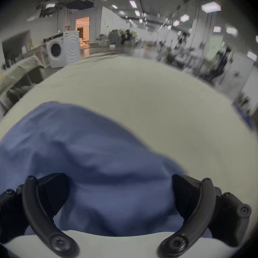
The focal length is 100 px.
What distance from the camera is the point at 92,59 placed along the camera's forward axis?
433 mm

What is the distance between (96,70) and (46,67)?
9.256 ft

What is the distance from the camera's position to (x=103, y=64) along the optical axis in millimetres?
380

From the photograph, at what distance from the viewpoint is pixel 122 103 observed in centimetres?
19.7

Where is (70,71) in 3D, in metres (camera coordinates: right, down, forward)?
(-0.247, -0.253, 0.314)

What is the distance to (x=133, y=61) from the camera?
1.499ft

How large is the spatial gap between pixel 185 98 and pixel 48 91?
0.44 m

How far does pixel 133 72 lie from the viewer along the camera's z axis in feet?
1.09

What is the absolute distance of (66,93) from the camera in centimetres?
21.0

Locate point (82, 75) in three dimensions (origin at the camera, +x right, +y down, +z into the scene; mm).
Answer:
(-163, -195, 283)

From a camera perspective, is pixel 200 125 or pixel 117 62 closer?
pixel 200 125

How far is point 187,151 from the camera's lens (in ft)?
0.47

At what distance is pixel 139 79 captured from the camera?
0.29 meters

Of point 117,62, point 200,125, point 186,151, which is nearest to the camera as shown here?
point 186,151

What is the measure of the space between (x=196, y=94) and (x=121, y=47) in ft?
18.54

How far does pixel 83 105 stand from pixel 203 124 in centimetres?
28.1

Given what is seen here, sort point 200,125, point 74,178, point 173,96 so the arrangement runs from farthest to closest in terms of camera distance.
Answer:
point 173,96 > point 200,125 > point 74,178

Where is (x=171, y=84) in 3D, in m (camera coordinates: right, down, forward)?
(0.158, -0.164, 0.306)

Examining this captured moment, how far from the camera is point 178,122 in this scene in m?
0.18

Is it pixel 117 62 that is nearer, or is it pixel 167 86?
pixel 167 86

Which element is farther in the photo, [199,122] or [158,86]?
[158,86]

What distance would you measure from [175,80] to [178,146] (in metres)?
0.32

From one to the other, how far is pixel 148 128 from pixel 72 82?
0.895 feet
